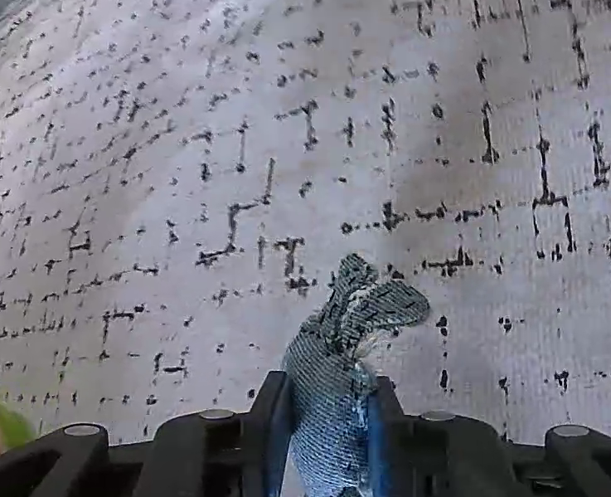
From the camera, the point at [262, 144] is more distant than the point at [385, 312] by six inches.
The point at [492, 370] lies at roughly eight inches from the camera.
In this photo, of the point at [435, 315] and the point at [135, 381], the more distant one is the point at [135, 381].
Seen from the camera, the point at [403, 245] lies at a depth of nine inches.
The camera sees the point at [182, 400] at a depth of ten inches.
